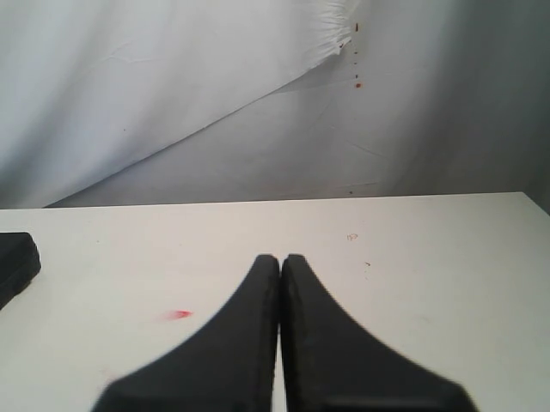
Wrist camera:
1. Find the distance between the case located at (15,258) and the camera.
0.49m
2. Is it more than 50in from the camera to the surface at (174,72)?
no
